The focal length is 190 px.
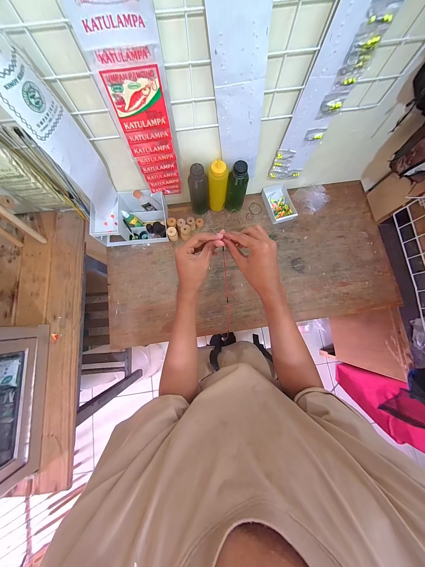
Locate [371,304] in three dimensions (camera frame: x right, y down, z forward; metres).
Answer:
(0.532, 0.069, 0.649)

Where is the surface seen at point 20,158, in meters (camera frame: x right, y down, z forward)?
(-0.439, -0.286, 0.444)

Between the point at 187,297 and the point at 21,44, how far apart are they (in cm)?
47.6

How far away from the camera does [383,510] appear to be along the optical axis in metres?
0.17

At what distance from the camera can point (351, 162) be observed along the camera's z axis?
651mm

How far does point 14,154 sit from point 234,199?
56.9cm

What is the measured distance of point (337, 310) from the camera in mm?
660

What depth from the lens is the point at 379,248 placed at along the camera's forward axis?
0.69m

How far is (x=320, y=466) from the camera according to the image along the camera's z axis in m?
0.21

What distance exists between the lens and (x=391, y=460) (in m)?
0.20

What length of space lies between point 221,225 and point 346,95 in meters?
0.44

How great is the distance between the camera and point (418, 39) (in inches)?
14.30

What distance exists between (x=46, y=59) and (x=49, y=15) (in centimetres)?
6.0

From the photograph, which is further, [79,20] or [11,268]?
[11,268]

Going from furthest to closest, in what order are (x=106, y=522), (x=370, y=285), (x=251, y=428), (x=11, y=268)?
(x=370, y=285) → (x=11, y=268) → (x=251, y=428) → (x=106, y=522)

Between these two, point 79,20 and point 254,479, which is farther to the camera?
point 79,20

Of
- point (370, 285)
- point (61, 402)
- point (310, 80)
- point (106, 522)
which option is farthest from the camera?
point (370, 285)

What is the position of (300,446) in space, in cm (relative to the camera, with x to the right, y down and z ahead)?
(10.4, 19.4, 23.2)

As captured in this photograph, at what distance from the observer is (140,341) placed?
634mm

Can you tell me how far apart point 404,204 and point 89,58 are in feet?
3.07

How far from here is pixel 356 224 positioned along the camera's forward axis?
28.09 inches

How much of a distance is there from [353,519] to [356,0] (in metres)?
0.65

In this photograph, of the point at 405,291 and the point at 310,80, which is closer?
the point at 310,80
